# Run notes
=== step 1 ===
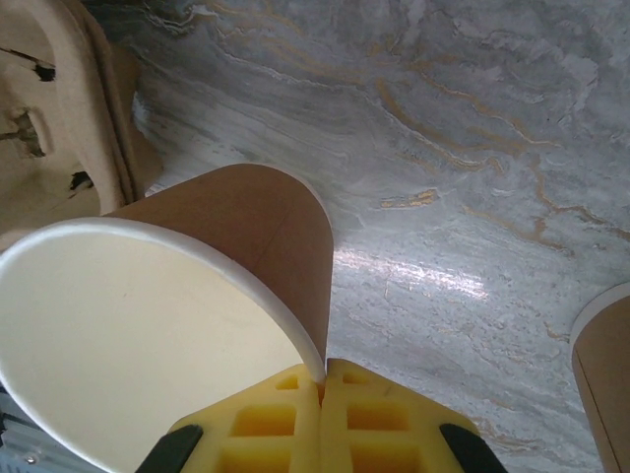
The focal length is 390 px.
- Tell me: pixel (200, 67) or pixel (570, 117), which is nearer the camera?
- Of pixel (200, 67) and pixel (570, 117), the camera is closer to pixel (570, 117).
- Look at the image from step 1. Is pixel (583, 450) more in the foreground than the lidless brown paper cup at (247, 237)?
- nope
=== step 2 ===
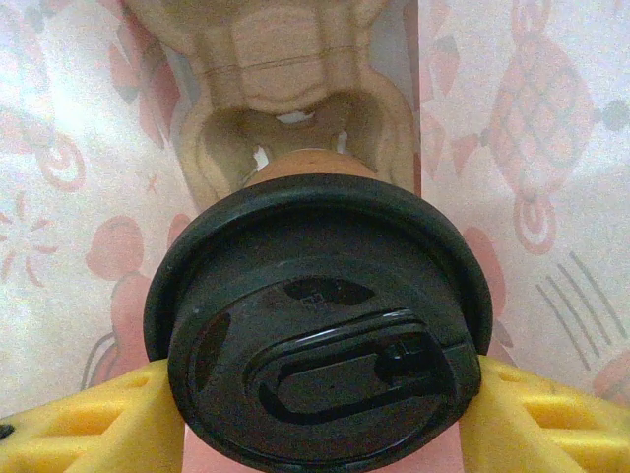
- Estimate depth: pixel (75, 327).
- The distance from the camera to pixel (75, 327) is 10.1 cm.
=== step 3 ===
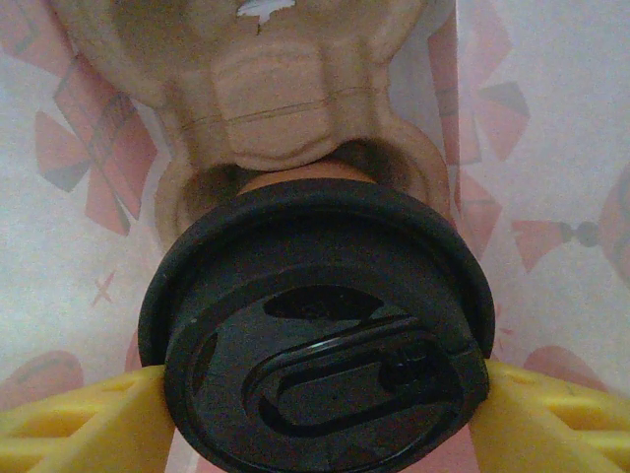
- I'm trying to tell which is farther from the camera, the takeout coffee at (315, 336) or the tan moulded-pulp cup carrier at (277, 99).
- Of the takeout coffee at (315, 336) and the tan moulded-pulp cup carrier at (277, 99), the one farther from the camera is the tan moulded-pulp cup carrier.
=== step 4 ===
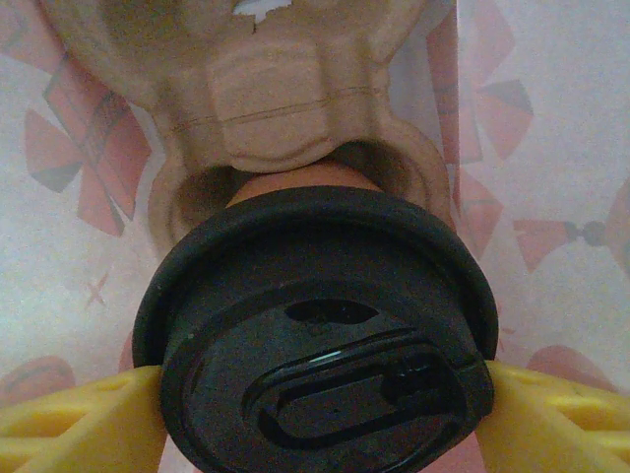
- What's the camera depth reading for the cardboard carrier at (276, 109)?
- The distance from the camera to the cardboard carrier at (276, 109) comes out to 10.4 cm.
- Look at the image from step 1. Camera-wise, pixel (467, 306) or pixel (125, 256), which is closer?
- Of pixel (467, 306) and pixel (125, 256), the lower depth value goes to pixel (125, 256).
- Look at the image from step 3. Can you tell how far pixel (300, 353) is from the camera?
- Seen from the camera, pixel (300, 353) lies at a depth of 7.6 cm.
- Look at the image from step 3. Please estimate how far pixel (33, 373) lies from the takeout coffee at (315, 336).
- The direct distance between pixel (33, 373) and the takeout coffee at (315, 336) works out to 6.3 cm.
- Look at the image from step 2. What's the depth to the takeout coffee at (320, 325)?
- From the lens, the takeout coffee at (320, 325) is about 7.5 cm away.
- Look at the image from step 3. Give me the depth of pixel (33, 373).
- The camera sees pixel (33, 373) at a depth of 8.4 cm.
